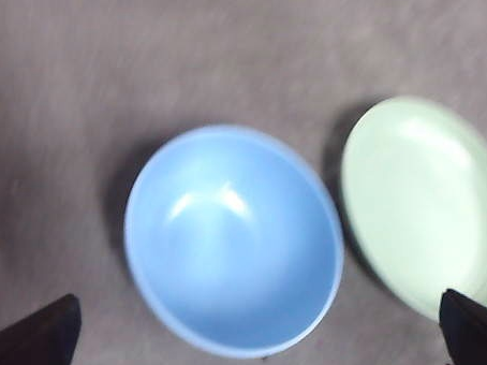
Fingertips to the bowl at column 234, row 235: how far?
[1] 69.8 inches
[2] 8.3 inches
[3] 34.3 inches
[4] 16.9 inches
2
Identify whether the green plate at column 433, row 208 is left or right of the gripper in the image.
[1] left
[2] right
2
how much further does the gripper need to advance to be level with the green plate
[1] 11.7 inches
[2] 33.5 inches
[3] 19.8 inches
1
